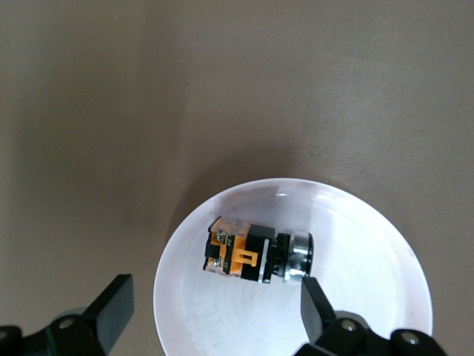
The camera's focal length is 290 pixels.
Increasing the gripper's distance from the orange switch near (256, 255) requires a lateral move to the left.
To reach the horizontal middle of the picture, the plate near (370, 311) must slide left.
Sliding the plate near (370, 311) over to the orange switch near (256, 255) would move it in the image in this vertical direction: up.
